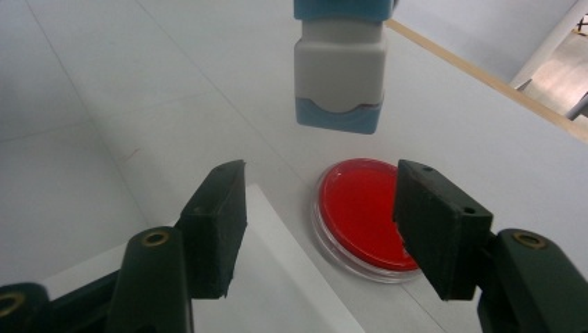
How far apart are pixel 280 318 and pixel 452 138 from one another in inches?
8.49

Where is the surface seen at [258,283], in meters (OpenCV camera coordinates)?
(-0.017, 0.056, 0.144)

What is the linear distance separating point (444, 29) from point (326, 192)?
1622 mm

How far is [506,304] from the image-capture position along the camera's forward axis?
2.43 inches

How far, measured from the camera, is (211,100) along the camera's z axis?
0.23 metres

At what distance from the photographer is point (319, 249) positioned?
0.16m

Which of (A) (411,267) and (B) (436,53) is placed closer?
(A) (411,267)

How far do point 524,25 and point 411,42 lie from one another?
4.146 ft

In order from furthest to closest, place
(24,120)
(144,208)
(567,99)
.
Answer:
(567,99) > (24,120) > (144,208)

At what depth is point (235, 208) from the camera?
0.283 feet

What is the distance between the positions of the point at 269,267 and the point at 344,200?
5.6 cm

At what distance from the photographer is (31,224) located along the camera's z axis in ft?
0.47

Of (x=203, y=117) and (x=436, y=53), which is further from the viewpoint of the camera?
(x=436, y=53)

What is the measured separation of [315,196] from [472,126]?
7.76 inches

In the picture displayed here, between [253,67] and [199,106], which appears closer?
[199,106]

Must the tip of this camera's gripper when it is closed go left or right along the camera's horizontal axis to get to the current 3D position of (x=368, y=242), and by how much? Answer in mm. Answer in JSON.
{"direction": "right", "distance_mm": 30}

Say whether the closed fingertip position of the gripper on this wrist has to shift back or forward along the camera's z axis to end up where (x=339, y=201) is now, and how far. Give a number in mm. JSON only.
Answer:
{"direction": "forward", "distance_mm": 60}

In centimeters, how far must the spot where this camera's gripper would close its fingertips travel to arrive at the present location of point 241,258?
6.5

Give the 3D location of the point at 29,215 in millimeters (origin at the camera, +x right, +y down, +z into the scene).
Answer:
(-128, 24, 145)

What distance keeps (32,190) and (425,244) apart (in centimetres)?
18.5

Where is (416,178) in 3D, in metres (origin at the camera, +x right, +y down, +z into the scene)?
(0.037, 0.004, 0.090)

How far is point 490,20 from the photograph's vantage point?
1.32 meters

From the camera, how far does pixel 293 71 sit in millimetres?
286

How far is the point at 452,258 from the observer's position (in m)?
0.07

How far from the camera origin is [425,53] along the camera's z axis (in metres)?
0.39

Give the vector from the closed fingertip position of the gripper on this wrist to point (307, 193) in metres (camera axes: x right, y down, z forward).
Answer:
(0.000, 0.011, 0.076)

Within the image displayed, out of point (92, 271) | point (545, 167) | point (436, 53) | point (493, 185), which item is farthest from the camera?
point (436, 53)
